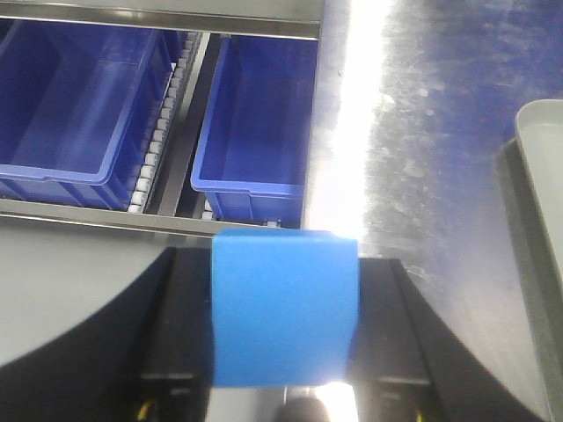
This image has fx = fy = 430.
Okay, the steel shelf versus the blue block: which one's closer to the camera? Answer: the blue block
Check whether the width of the blue block is under 3 inches. True or false? Answer: true
